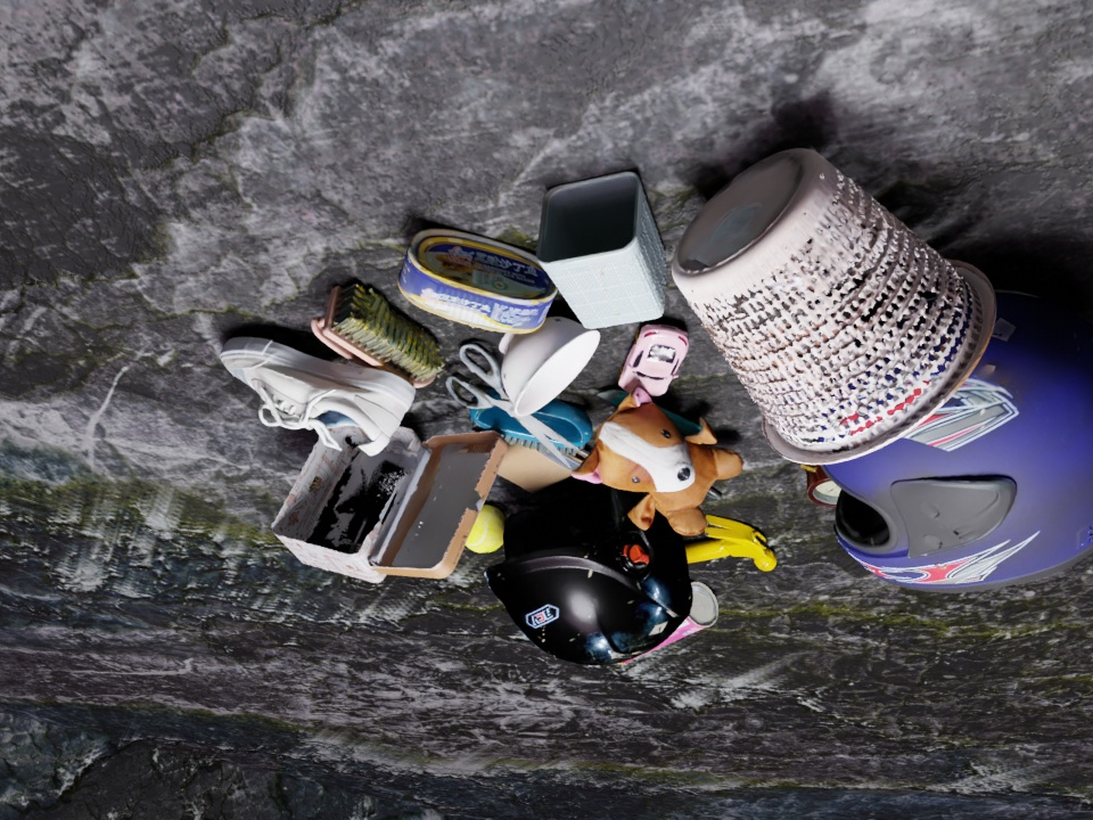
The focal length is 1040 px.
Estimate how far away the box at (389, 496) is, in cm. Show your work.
Opposite edges: (282, 504), (483, 504)
Actual size across the line of sight ≈ 23.2 cm
Apparent size = 483 - 282 = 201 px
Distance from the camera = focal length * actual size / apparent size = 1040 * 23.2 / 201 = 120.0 cm
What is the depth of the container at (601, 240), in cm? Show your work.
Opposite edges: (604, 175), (603, 328)
Actual size across the line of sight ≈ 13.7 cm
Apparent size = sqrt((604 - 603)^2 + (328 - 175)^2) = 153 px
Distance from the camera = focal length * actual size / apparent size = 1040 * 13.7 / 153 = 93.1 cm
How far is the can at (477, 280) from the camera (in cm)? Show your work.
Opposite edges: (405, 257), (550, 306)
Actual size across the line of sight ≈ 14.6 cm
Apparent size = sqrt((550 - 405)^2 + (306 - 257)^2) = 153 px
Distance from the camera = focal length * actual size / apparent size = 1040 * 14.6 / 153 = 99.2 cm
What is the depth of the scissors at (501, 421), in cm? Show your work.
Opposite edges: (451, 375), (580, 463)
Actual size across the line of sight ≈ 16.8 cm
Apparent size = sqrt((580 - 451)^2 + (463 - 375)^2) = 156 px
Distance from the camera = focal length * actual size / apparent size = 1040 * 16.8 / 156 = 112.0 cm
